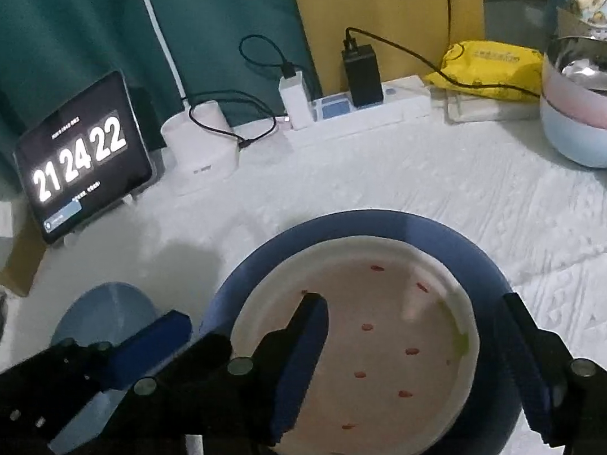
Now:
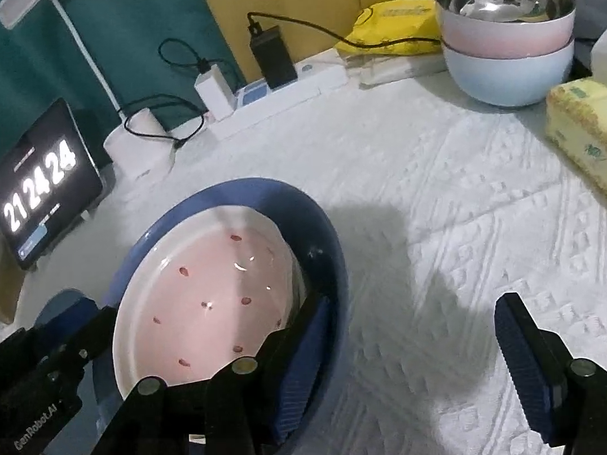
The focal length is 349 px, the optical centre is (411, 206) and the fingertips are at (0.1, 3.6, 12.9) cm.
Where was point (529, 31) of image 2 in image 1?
out of view
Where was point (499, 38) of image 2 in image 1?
[600, 109]
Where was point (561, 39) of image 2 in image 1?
out of view
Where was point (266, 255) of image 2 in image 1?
[415, 290]
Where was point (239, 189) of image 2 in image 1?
[375, 220]
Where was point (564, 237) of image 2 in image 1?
out of view
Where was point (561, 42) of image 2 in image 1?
out of view
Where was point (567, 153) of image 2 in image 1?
out of view
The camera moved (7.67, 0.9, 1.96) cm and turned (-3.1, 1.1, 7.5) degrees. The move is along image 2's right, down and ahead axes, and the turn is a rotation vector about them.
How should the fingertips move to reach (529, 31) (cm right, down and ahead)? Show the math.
Match in image 1: out of view, so can't triangulate
Depth by eye ≈ 21.2 cm
Right of the camera ≈ 8.3 cm
Down from the camera ≈ -12.3 cm
Offset = (right, down, depth) − fingertips = (8.3, -12.3, 21.2) − (0.1, 3.6, 12.9) = (8.2, -15.9, 8.3) cm
Between the fingers? no
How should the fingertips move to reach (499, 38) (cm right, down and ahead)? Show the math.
Match in image 1: (600, 109)
Lens distortion: too large to triangulate
Depth by eye ≈ 22.0 cm
Right of the camera ≈ 6.2 cm
Down from the camera ≈ -11.9 cm
Offset = (right, down, depth) − fingertips = (6.2, -11.9, 22.0) − (0.1, 3.6, 12.9) = (6.1, -15.5, 9.1) cm
Between the fingers? no
